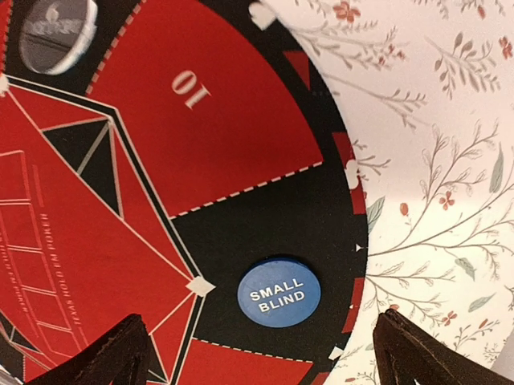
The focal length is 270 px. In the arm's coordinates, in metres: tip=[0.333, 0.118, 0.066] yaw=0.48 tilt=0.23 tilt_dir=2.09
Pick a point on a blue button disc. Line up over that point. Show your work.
Blue button disc: at (279, 293)
Where the gripper would land: (261, 265)
Gap right in the image: about 0.010 m
Gap up in the image: about -0.018 m
Image right, in the arm's axes = (cos(yaw), sin(yaw)) = (cos(0.48), sin(0.48)) = (0.887, 0.462)
Image up, in the arm's axes = (-sin(yaw), cos(yaw)) = (-0.462, 0.887)
Move = gap right * image right + gap up * image up = 0.010 * (0.887, 0.462) + (-0.018) * (-0.462, 0.887) = (0.017, -0.011) m
Goal = tip + move = (0.333, 0.118) + (0.017, -0.011) = (0.350, 0.107) m
Distance to move = sqrt(0.017^2 + (-0.011)^2) = 0.02025 m
Already lined up (within 0.02 m)? 0.02025 >= 0.02, so no
